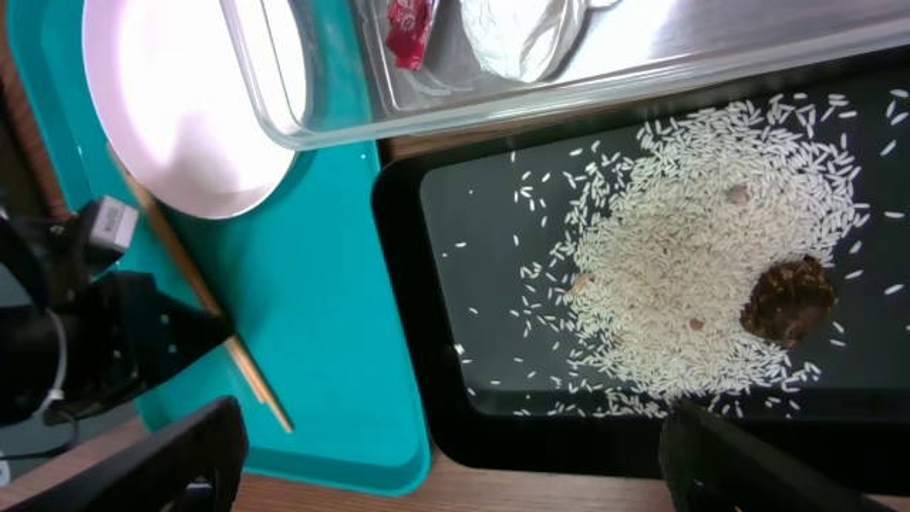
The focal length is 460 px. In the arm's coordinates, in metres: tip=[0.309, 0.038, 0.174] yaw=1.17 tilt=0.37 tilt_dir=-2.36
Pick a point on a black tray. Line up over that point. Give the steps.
Black tray: at (444, 205)
Going straight down, the gripper lands at: (560, 229)
Offset right in the image ≈ -0.069 m
Offset up in the image ≈ 0.009 m
Image right, in the arm's axes = (cos(yaw), sin(yaw)) = (cos(1.17), sin(1.17)) = (0.390, 0.921)
Image up, in the arm's axes = (-sin(yaw), cos(yaw)) = (-0.921, 0.390)
Move = offset right * image right + offset up * image up = -0.069 * (0.390, 0.921) + 0.009 * (-0.921, 0.390) = (-0.035, -0.060) m
New position = tip + move = (0.309, 0.038) + (-0.035, -0.060) = (0.274, -0.022) m
Distance to move = sqrt((-0.035)^2 + (-0.060)^2) = 0.069 m
Already lined up (within 0.02 m)? 0.069 >= 0.02, so no
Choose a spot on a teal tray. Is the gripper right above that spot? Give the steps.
Teal tray: at (289, 258)
Going straight down, the gripper lands at: (560, 229)
Offset right in the image ≈ -0.190 m
Offset up in the image ≈ -0.039 m
Image right, in the arm's axes = (cos(yaw), sin(yaw)) = (cos(1.17), sin(1.17)) = (0.390, 0.921)
Image up, in the arm's axes = (-sin(yaw), cos(yaw)) = (-0.921, 0.390)
Move = offset right * image right + offset up * image up = -0.190 * (0.390, 0.921) + (-0.039) * (-0.921, 0.390) = (-0.038, -0.190) m
New position = tip + move = (0.309, 0.038) + (-0.038, -0.190) = (0.271, -0.152) m
Distance to move = sqrt((-0.038)^2 + (-0.190)^2) = 0.194 m
Lined up (within 0.02 m)? 0.194 >= 0.02, so no
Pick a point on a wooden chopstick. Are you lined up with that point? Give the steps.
Wooden chopstick: at (165, 233)
Going straight down, the gripper lands at: (560, 229)
Offset right in the image ≈ -0.302 m
Offset up in the image ≈ -0.029 m
Image right, in the arm's axes = (cos(yaw), sin(yaw)) = (cos(1.17), sin(1.17)) = (0.390, 0.921)
Image up, in the arm's axes = (-sin(yaw), cos(yaw)) = (-0.921, 0.390)
Move = offset right * image right + offset up * image up = -0.302 * (0.390, 0.921) + (-0.029) * (-0.921, 0.390) = (-0.091, -0.289) m
New position = tip + move = (0.309, 0.038) + (-0.091, -0.289) = (0.218, -0.251) m
Distance to move = sqrt((-0.091)^2 + (-0.289)^2) = 0.303 m
Lined up (within 0.02 m)? 0.303 >= 0.02, so no
